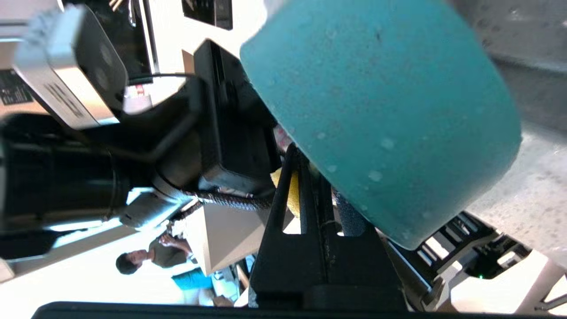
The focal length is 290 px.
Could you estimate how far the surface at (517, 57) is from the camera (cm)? Its depth is about 39.5 centimeters.
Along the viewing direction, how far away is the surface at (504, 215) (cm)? It's about 26.7 centimeters away.
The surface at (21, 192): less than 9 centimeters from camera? No
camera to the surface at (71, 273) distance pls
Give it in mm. The surface at (71, 273) sits about 3449 millimeters away.
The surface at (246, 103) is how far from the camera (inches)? Somewhere near 7.0 inches.
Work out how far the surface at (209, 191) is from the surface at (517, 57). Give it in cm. That's roughly 45.6 centimeters.
